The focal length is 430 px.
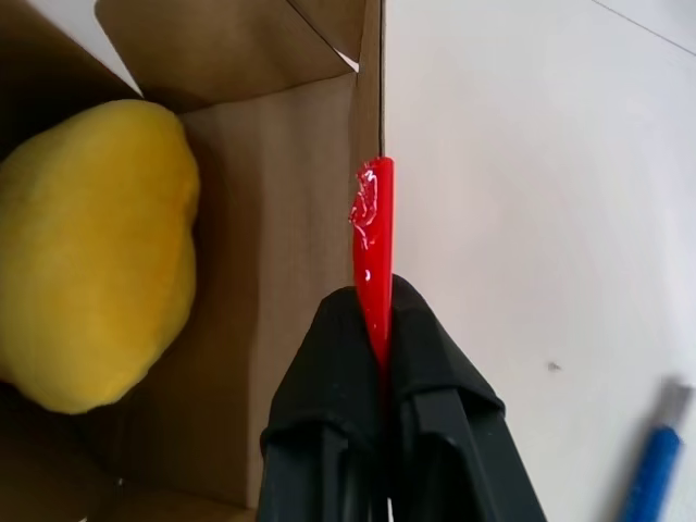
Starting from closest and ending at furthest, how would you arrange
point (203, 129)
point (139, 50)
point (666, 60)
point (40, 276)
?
point (40, 276) → point (139, 50) → point (203, 129) → point (666, 60)

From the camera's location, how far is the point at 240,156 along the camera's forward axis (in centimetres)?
17.4

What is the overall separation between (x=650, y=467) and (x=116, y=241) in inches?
9.75

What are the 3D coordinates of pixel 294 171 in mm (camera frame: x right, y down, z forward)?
(-18, -32, 162)

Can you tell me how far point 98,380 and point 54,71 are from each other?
0.102 m

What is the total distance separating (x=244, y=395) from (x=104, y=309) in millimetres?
59

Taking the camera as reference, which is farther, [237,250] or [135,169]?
[237,250]

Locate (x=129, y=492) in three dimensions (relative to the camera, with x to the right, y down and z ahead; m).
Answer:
(-0.074, 0.084, 0.147)

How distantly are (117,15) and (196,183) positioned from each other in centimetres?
5.7

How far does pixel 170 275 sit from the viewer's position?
0.449 ft

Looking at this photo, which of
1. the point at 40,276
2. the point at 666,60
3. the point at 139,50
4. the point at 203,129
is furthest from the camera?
the point at 666,60

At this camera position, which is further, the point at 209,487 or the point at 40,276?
the point at 209,487

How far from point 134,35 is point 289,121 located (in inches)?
2.26

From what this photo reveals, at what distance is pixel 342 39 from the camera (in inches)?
5.43

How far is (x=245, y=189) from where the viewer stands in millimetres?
171

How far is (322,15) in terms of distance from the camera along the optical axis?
0.128 meters

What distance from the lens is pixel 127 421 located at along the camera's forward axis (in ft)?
0.516

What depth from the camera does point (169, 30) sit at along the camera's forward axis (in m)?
0.134

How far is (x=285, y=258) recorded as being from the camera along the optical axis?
0.158 m

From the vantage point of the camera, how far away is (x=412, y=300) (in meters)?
0.075

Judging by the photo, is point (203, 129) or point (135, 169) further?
point (203, 129)

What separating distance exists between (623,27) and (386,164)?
0.279 metres

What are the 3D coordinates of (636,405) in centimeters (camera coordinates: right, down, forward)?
(14.8, 7.6, 21.0)
